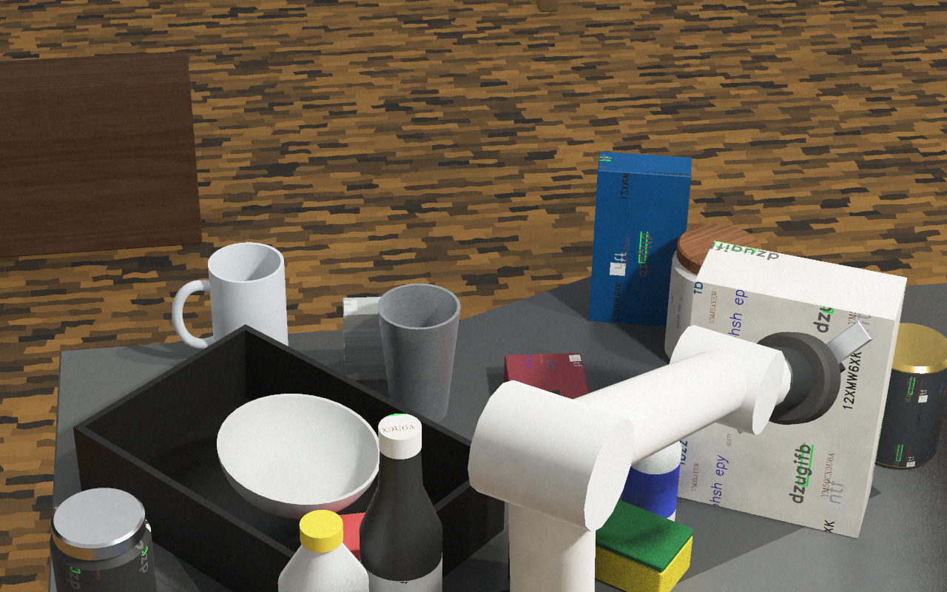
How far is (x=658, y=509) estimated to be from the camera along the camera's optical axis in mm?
1518

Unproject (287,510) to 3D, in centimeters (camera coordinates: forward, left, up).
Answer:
(145.1, 14.7, -16.9)

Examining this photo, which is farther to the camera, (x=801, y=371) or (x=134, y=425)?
(x=134, y=425)

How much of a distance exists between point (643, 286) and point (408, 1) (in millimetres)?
2470

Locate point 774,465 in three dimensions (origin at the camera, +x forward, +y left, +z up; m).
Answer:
(1.522, -0.250, -0.141)

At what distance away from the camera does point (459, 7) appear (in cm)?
410.9

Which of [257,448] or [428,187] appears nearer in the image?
[257,448]

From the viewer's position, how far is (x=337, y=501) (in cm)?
145.6

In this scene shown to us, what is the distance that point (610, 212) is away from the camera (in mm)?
1729

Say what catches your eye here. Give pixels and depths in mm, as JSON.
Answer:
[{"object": "cup", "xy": [419, 345], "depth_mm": 1592}, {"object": "bottle", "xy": [401, 516], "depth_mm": 1292}]

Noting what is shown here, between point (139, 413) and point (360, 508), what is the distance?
8.16 inches

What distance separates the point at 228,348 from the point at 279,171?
73.61 inches

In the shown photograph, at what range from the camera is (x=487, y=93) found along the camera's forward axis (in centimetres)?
376.0

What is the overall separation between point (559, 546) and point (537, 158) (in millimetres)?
2674

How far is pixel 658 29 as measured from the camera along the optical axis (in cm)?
402.7

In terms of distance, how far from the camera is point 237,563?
1445mm

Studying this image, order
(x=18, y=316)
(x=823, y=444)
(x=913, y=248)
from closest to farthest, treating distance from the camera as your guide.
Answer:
(x=823, y=444) → (x=18, y=316) → (x=913, y=248)

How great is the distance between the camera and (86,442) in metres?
1.518
